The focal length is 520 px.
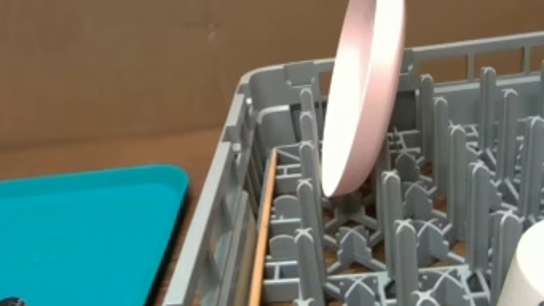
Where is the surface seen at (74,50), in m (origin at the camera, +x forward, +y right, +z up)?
(0.621, -0.238, 0.124)

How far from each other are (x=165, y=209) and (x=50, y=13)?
290 mm

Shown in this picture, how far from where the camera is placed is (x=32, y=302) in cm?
40.3

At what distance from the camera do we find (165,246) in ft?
1.41

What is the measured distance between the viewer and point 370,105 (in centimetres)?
31.1

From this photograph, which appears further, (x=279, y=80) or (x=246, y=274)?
(x=279, y=80)

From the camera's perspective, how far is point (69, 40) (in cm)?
61.6

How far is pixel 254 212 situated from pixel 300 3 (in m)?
0.26

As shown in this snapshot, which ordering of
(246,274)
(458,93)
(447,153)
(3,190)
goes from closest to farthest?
(246,274) < (447,153) < (458,93) < (3,190)

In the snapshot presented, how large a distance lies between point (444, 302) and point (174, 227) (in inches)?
9.40

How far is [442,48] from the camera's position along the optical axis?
1.552 feet

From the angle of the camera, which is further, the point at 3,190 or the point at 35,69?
the point at 35,69

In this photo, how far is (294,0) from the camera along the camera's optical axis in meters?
0.57

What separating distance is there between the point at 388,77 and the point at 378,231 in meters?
0.13

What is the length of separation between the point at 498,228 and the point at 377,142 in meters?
0.09

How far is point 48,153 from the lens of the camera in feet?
2.19

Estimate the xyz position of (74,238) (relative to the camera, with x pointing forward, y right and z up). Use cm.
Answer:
(47.4, -18.0, -7.7)

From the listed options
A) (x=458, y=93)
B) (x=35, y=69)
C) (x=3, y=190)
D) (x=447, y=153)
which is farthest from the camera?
(x=35, y=69)

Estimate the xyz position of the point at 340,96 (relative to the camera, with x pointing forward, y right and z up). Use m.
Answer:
(0.462, 0.062, 0.051)

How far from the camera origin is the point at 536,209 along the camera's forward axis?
1.242ft

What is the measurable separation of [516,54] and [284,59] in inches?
9.72

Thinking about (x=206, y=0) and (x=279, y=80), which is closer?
(x=279, y=80)

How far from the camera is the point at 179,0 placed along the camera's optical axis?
58.1cm
